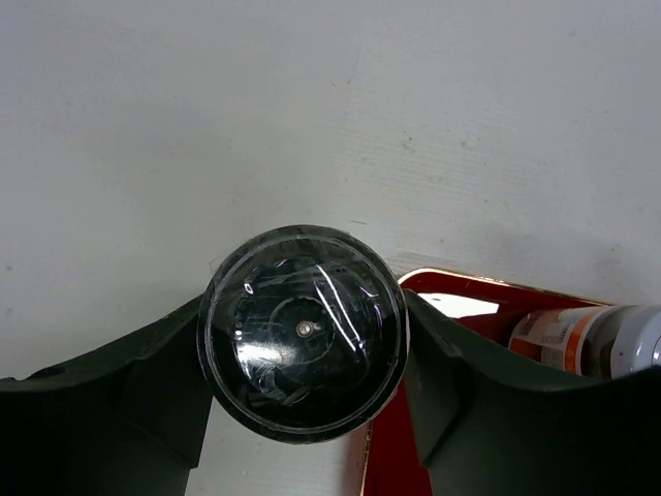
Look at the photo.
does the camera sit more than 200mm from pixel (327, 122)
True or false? true
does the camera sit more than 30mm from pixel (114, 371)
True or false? true
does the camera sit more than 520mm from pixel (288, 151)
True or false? false
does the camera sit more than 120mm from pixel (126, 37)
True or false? true
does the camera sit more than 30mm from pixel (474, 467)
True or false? true
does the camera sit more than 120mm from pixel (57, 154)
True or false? true
